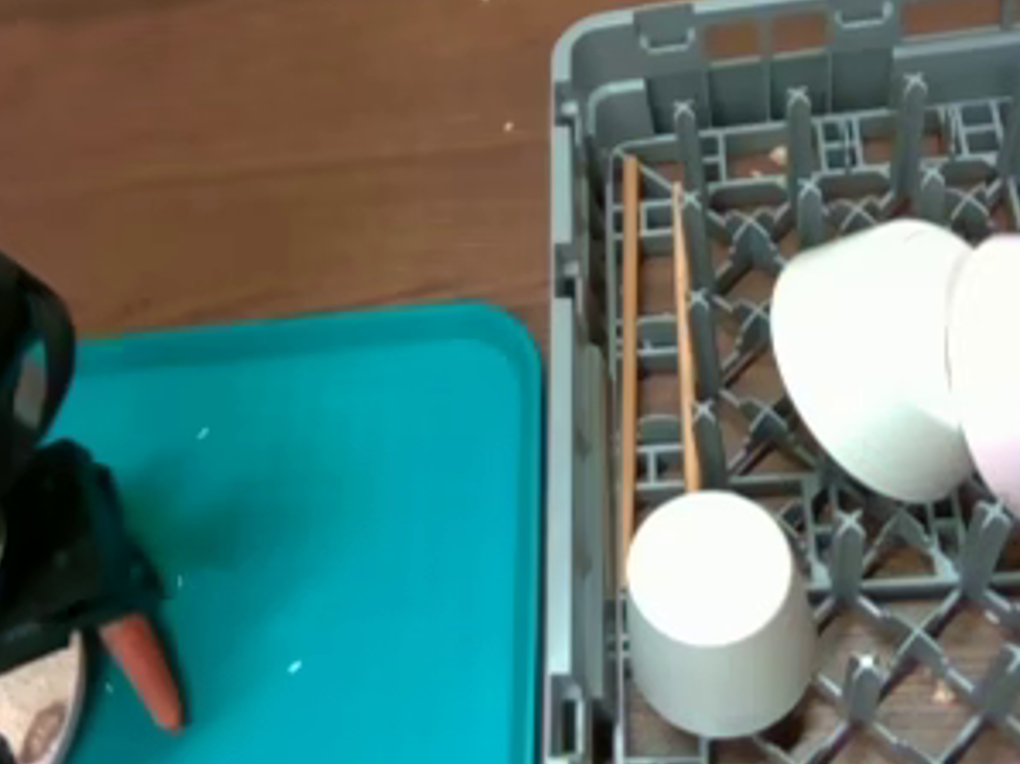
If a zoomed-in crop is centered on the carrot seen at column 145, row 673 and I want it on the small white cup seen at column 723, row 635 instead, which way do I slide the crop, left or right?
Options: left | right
right
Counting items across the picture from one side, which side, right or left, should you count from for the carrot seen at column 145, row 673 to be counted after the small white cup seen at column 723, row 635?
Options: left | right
right
